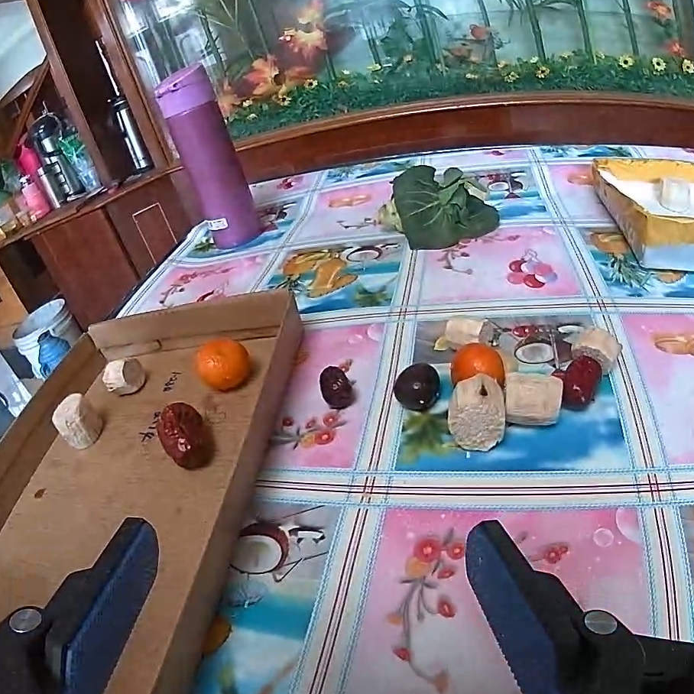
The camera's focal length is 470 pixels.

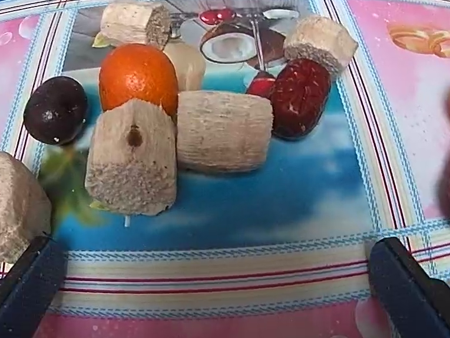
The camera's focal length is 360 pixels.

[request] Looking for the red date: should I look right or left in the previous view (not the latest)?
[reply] left
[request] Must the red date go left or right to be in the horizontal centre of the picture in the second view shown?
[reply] left
